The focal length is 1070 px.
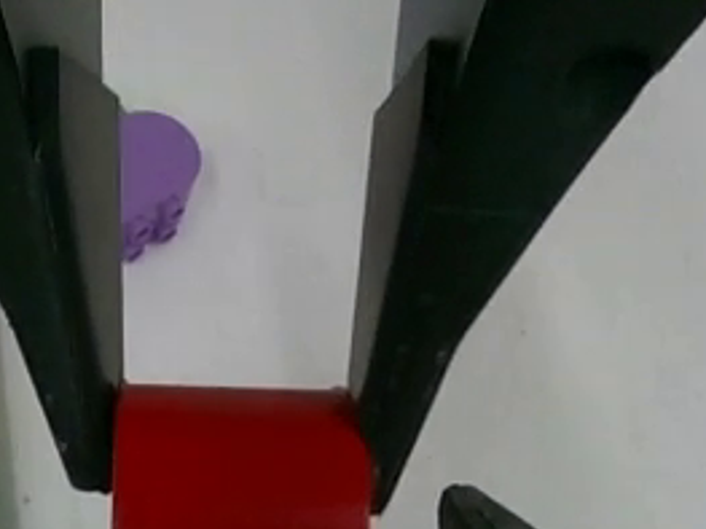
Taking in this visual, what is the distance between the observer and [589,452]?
0.43 m

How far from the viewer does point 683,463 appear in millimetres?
446

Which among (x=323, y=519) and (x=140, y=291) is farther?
(x=140, y=291)

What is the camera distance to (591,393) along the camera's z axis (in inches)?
17.65

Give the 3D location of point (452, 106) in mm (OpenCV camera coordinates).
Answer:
(9, -14, 101)

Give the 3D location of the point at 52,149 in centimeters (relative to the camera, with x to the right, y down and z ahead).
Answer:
(-3.0, -1.2, 10.6)

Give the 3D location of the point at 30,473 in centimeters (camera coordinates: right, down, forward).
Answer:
(-11.2, 7.3, 35.5)

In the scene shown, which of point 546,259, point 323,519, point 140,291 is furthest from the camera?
point 546,259

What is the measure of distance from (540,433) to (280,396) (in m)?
0.30

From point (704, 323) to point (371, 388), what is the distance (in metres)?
0.38

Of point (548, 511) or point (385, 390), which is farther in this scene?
point (548, 511)

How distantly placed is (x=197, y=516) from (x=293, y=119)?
0.36 m

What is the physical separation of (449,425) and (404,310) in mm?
303

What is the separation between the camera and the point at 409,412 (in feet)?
0.45

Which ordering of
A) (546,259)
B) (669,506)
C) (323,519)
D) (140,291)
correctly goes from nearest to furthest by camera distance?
(323,519) → (140,291) → (669,506) → (546,259)

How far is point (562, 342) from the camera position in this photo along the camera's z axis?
0.46 meters

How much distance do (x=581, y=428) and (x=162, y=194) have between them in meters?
0.19

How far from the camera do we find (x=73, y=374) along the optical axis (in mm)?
128

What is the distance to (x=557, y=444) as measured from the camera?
431 mm

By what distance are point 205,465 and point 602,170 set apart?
1.349ft

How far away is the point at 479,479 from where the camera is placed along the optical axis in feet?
1.35

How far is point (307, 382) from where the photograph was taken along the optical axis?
408 millimetres

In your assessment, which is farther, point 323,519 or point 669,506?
point 669,506
